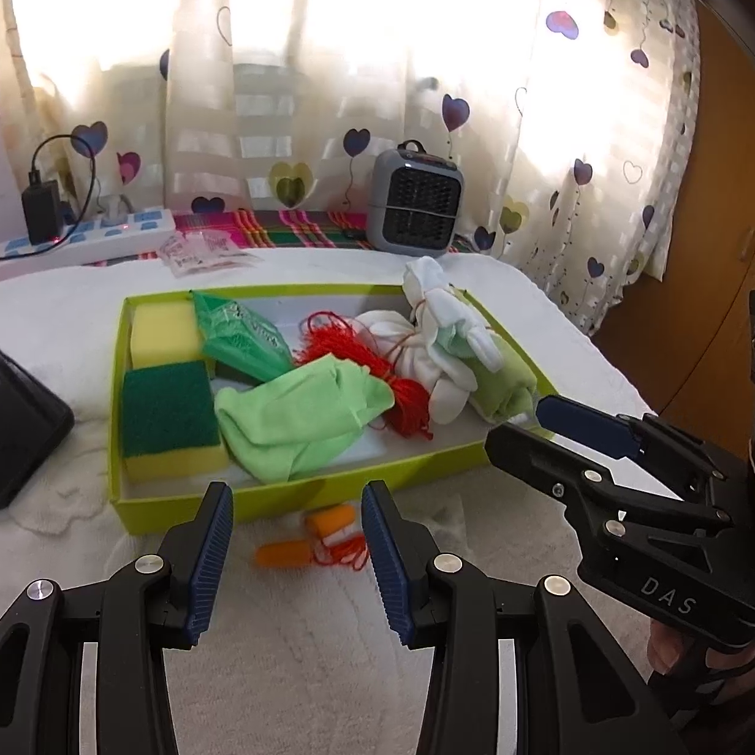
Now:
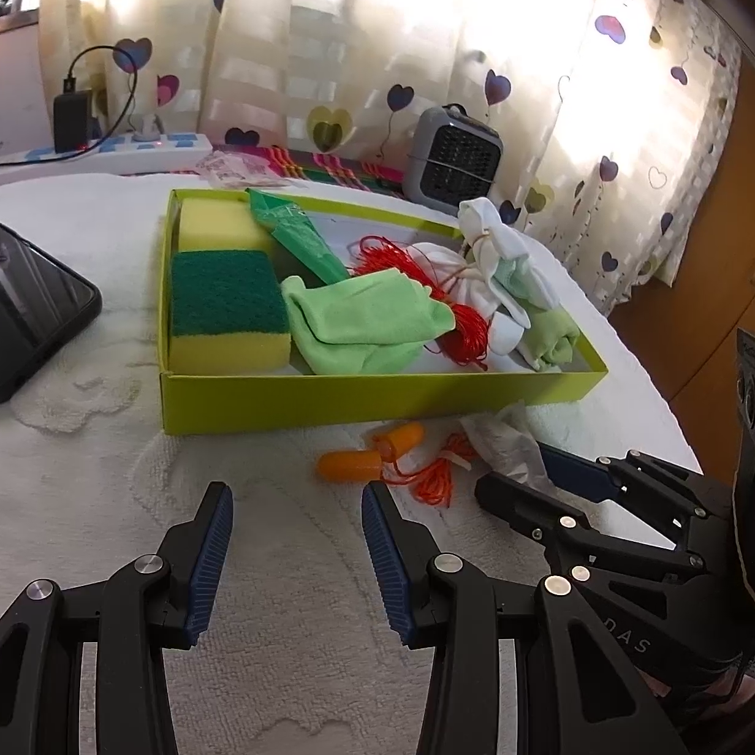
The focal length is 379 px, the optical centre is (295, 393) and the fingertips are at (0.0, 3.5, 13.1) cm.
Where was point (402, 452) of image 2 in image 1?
[332, 536]
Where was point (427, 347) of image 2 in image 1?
[370, 425]
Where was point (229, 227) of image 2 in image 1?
[173, 337]
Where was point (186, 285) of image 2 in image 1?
[133, 408]
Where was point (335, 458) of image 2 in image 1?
[271, 548]
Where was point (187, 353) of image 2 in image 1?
[137, 470]
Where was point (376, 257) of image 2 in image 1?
[320, 338]
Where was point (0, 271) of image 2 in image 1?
out of view
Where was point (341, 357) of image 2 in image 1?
[272, 457]
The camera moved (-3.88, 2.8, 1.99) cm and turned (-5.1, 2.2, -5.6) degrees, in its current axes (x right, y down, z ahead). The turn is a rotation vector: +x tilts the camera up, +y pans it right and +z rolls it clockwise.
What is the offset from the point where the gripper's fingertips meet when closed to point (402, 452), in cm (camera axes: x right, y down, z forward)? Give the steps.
Same point in image 1: (332, 536)
Lens distortion: small
Corrected for the turn = (332, 536) rotated by (5.1, -2.2, 5.6) degrees = (304, 500)
Disparity in x = 304 - 402 = -98 px
Pixels from centre = 304 - 295 = 9 px
Depth = (focal length * move right - pixels from centre * move ahead) / disparity = (379 * (-3.88) - 9 * 1.99) / (-98) = (-1470.52 - 17.91) / (-98) = -1488.43 / (-98) = 15.2 cm
Right of the camera: about 4.5 cm
Down from the camera: about 2.5 cm
Offset = (right, down, depth) - fingertips = (4.5, 2.5, 15.2) - (0.0, 3.5, 13.1) = (4.5, -1.0, 2.1) cm
Would closing now pinch that exact spot? no
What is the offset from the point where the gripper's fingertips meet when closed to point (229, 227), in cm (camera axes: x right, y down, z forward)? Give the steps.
Same point in image 1: (173, 337)
Lens distortion: small
Corrected for the turn = (173, 337) rotated by (5.1, -2.2, 5.6) degrees = (162, 288)
Disparity in x = 162 - 229 = -67 px
Pixels from centre = 162 - 295 = -133 px
Depth = (focal length * move right - pixels from centre * move ahead) / disparity = (379 * (-3.88) - (-133) * 1.99) / (-67) = (-1470.52 - (-264.67)) / (-67) = -1205.85 / (-67) = 18.0 cm
Right of the camera: about -3.4 cm
Down from the camera: about -8.6 cm
Offset = (right, down, depth) - fingertips = (-3.4, -8.6, 18.0) - (0.0, 3.5, 13.1) = (-3.4, -12.1, 4.9) cm
Would closing now pinch that exact spot? no
